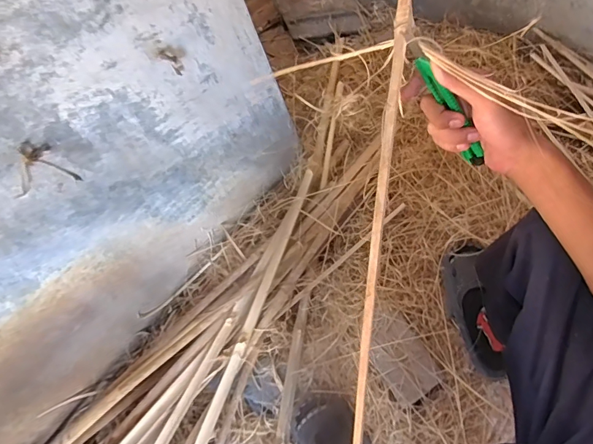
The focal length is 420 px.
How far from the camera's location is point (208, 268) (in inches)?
43.14

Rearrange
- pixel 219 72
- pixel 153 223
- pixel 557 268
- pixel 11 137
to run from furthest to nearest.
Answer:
pixel 153 223
pixel 219 72
pixel 11 137
pixel 557 268

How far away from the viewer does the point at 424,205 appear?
96.0 centimetres

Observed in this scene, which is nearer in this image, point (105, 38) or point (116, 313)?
point (105, 38)

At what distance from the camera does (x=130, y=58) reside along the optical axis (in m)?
0.69

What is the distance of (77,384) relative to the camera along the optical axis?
105.1 cm

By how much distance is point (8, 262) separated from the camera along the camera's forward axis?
75.1 cm

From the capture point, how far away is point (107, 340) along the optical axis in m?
1.04

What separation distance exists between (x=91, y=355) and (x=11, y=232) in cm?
41.7

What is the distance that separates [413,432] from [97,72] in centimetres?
82.2

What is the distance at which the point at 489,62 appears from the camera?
107.0 centimetres

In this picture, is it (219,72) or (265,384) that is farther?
(265,384)

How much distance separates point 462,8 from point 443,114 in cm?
107.8

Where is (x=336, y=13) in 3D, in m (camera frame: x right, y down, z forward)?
(0.142, -0.724, 1.382)

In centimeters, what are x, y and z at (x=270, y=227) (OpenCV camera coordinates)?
(-5.4, 0.8, 109.9)

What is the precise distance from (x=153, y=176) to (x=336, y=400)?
57.6cm

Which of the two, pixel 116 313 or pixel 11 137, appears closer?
pixel 11 137

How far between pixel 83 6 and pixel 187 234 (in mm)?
528

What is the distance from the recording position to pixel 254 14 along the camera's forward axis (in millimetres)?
1546

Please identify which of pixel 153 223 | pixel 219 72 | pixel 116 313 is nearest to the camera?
pixel 219 72

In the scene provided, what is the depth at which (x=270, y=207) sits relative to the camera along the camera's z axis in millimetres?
1113

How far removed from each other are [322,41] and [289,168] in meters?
0.55

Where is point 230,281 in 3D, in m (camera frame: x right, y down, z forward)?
(-0.140, 0.131, 1.042)
